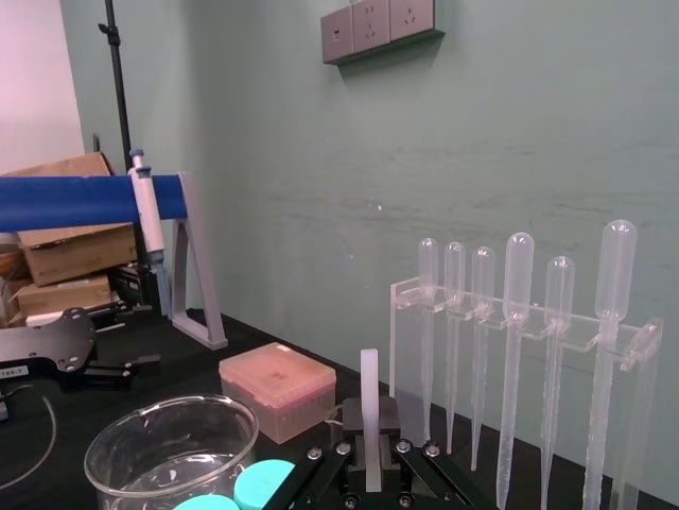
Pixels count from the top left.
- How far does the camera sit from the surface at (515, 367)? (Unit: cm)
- 25.0 cm
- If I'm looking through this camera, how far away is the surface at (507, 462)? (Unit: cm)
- 26.5 cm
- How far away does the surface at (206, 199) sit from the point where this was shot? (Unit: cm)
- 136.4 cm
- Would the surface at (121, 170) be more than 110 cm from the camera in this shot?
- Yep
